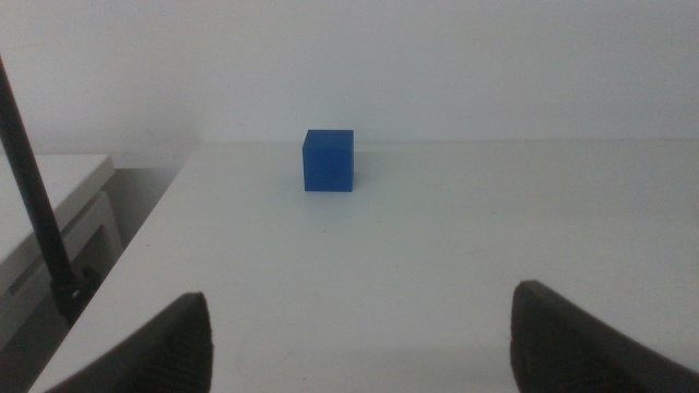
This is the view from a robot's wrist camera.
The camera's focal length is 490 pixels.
**I'm wondering how far the spot at 626,217 is from the spot at 672,199. In mm, please. Reply in plain English.**
Straight-line distance, the spot at 672,199 to the spot at 626,217: 70 mm.

**Please compute the straight-line distance between the spot at 464,231 and the spot at 411,87. In mm, please. Answer in a sentence.**
The segment joining the spot at 464,231 and the spot at 411,87 has a length of 234 mm.

**does the spot at 626,217 sit further than 900 mm away from the lens
Yes or no?**
No.

**What's the distance to the spot at 464,231 from the camera position, in mm? Answer in a sentence.**
The spot at 464,231 sits 462 mm from the camera.

**Could you estimate how far the spot at 438,132 is from the camera, in mm? Answer in a sentence.**
Seen from the camera, the spot at 438,132 lies at a depth of 649 mm.

**Where along the depth axis is the spot at 227,283, counting from the camera, in mm? Answer in a sentence.**
The picture puts the spot at 227,283 at a depth of 404 mm.

**Estimate the distance from the camera to the spot at 203,239. In mm, please. Answer in a sentence.**
Looking through the camera, the spot at 203,239 is about 460 mm away.

